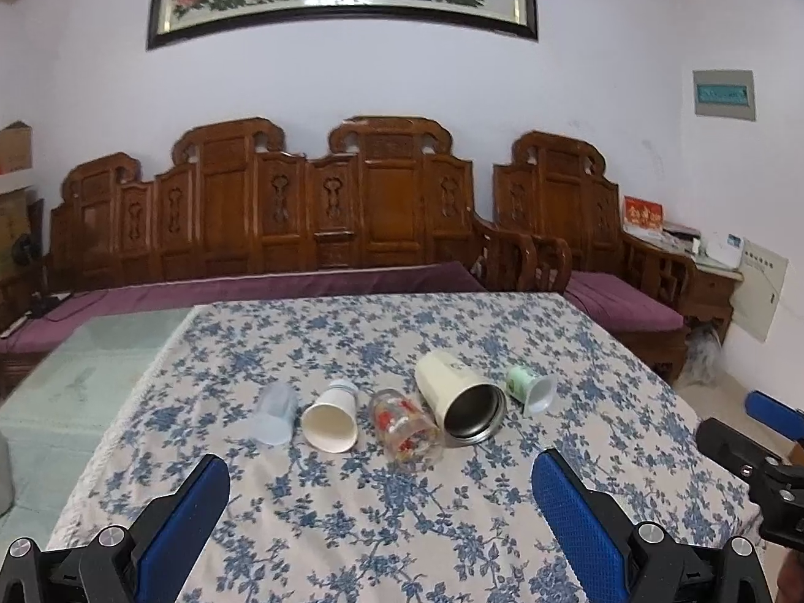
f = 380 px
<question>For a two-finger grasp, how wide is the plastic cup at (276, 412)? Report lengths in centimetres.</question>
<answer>~5.4 cm</answer>
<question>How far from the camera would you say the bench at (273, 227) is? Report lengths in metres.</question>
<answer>~1.494 m</answer>
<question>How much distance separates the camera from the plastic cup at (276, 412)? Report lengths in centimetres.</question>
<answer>~47.1 cm</answer>
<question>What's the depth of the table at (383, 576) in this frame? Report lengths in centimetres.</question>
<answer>~31.9 cm</answer>
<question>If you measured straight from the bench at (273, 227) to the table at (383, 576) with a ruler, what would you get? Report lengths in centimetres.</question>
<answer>~146.3 cm</answer>
